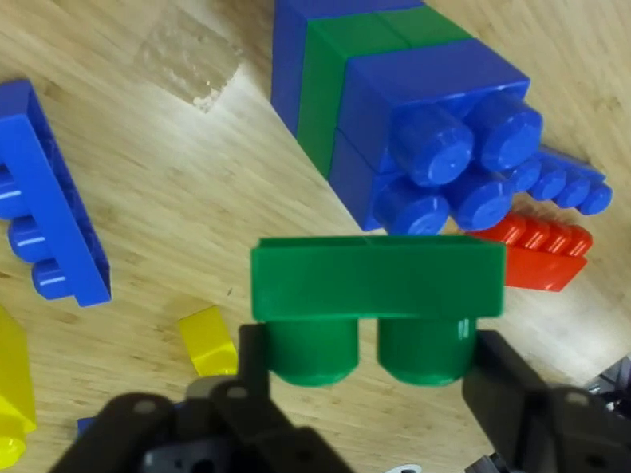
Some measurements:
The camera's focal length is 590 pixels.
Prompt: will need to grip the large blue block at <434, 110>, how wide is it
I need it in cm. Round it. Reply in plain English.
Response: In reality, the large blue block at <434, 110> is 7 centimetres wide.

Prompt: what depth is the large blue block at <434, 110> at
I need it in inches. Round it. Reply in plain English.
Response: The large blue block at <434, 110> sits 8 inches from the camera.

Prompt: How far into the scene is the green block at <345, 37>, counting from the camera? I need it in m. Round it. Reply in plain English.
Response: In this image, the depth of the green block at <345, 37> is roughly 0.25 metres.

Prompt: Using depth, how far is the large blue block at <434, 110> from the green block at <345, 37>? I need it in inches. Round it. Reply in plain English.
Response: Between the large blue block at <434, 110> and the green block at <345, 37>, the distance is 2 inches.

